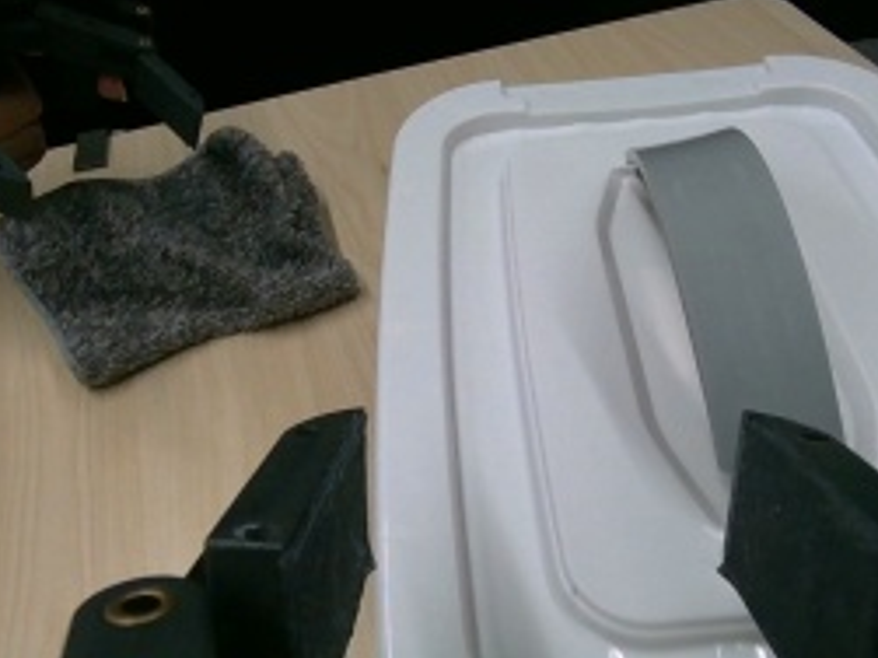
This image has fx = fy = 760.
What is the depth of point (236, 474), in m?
0.33
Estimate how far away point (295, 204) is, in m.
0.40
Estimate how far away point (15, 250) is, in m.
0.37
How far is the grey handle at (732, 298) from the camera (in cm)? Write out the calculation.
Real size ≈ 2.5 cm
Opposite edges: (687, 311), (806, 279)
Size in the image = √((806 - 687)² + (311 - 279)²) = 123 px
Depth = focal length · real size / size in the image = 760 · 2.5 / 123 = 15.4 cm
